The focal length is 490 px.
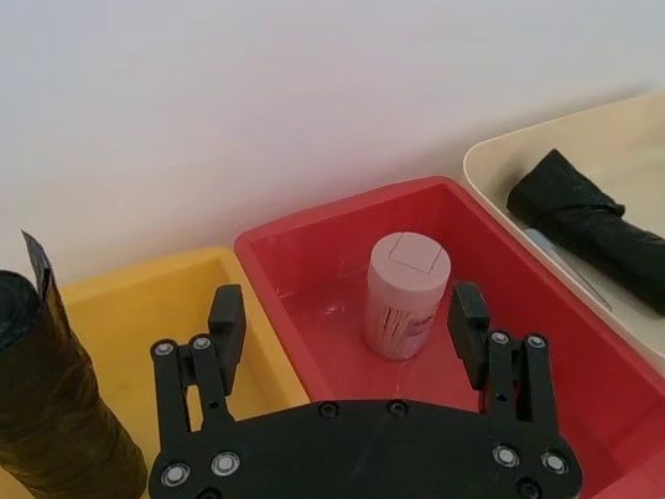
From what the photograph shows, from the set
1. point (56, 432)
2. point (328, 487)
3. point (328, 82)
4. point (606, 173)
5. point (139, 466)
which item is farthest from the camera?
point (606, 173)

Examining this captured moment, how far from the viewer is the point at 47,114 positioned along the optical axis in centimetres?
24.5

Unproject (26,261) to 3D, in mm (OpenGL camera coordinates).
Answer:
(-175, -7, -281)

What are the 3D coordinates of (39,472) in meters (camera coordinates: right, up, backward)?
(-0.123, -0.093, -0.203)

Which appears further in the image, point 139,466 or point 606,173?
point 606,173

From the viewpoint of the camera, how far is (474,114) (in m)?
0.434

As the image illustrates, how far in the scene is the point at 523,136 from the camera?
454 millimetres

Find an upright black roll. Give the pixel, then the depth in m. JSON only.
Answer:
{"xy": [36, 401], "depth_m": 0.171}

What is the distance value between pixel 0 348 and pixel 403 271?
21.1 cm

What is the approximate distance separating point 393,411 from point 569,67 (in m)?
0.464

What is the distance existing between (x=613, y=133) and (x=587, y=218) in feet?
0.491

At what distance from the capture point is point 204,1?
0.838 ft

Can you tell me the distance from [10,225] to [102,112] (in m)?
0.080

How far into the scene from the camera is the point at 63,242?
28.7 cm

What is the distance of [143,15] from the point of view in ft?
0.798

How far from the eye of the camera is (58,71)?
0.777 ft

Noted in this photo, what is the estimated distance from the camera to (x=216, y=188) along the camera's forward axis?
327 mm

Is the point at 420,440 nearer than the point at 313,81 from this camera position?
Yes
